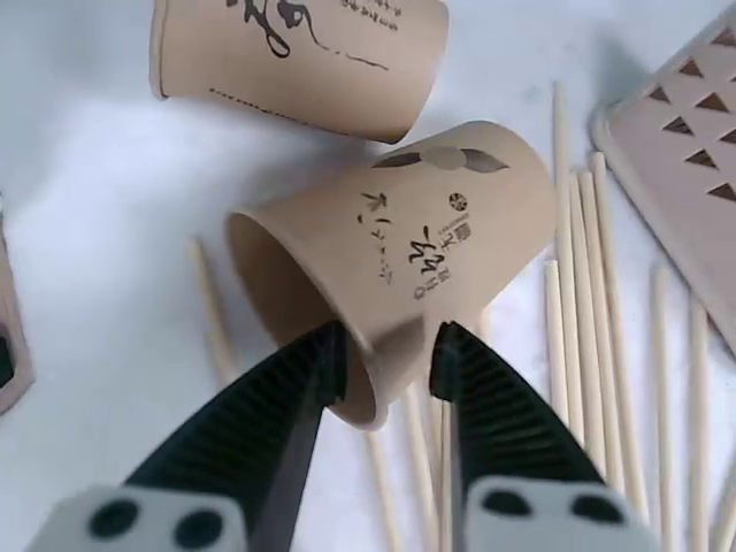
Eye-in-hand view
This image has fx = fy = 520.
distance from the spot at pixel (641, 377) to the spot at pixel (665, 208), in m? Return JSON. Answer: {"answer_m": 0.072}
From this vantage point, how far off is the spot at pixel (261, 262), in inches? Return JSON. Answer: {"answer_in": 6.9}
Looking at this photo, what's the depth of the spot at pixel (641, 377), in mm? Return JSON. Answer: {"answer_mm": 220}
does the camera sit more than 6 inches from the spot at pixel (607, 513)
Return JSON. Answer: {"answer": false}
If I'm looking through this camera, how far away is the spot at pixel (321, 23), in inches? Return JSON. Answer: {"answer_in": 6.2}
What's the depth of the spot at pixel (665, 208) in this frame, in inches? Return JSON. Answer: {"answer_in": 8.6}
